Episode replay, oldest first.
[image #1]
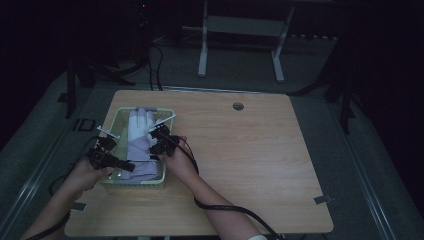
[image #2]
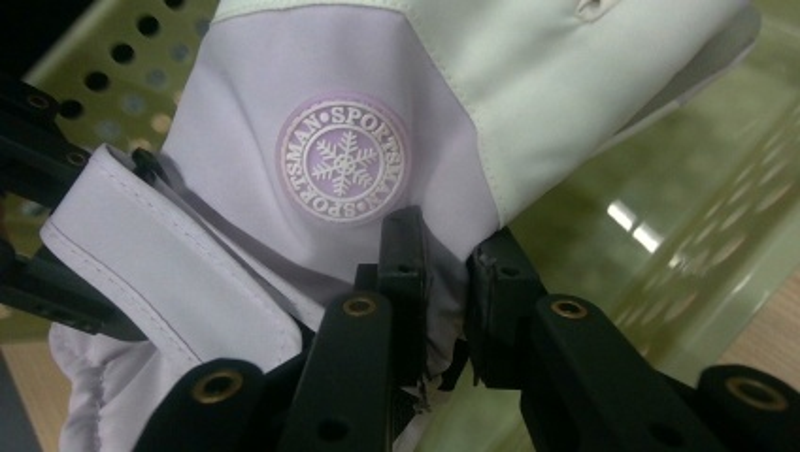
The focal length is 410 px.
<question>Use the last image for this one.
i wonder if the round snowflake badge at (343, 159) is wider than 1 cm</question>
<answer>Yes</answer>
